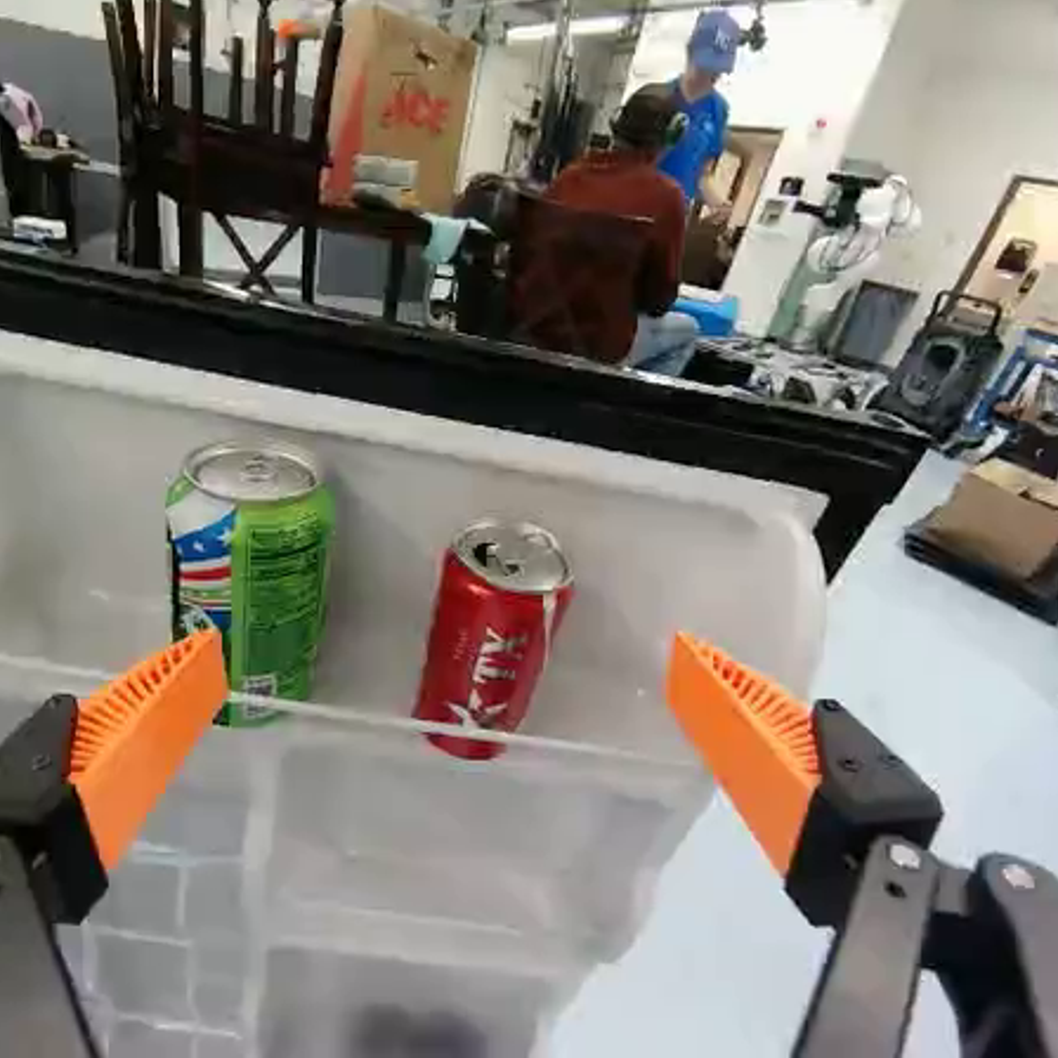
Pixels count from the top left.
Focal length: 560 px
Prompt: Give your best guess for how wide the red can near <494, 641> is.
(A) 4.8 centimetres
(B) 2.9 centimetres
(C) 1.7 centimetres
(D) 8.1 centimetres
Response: (A)

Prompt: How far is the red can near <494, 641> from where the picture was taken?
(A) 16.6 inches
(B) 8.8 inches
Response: (B)

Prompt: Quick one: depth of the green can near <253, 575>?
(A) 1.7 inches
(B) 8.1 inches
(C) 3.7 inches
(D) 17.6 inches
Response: (B)

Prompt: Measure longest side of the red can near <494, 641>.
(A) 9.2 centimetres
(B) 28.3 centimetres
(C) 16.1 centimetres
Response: (A)

